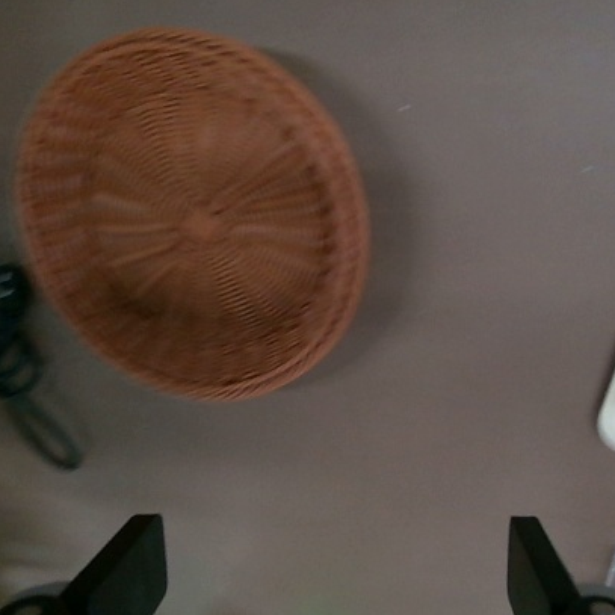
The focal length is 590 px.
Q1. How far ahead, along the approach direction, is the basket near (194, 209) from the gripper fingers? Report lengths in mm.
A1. Around 357 mm forward.

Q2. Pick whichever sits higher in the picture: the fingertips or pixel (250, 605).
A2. In the picture, the fingertips appear higher than pixel (250, 605).

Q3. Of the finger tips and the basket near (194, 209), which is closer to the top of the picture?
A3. The basket near (194, 209) is closer to the top edge than the finger tips.

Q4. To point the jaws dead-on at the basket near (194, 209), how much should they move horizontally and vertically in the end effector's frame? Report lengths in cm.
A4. Move the gripper 14.8 cm left and 10.4 cm up.

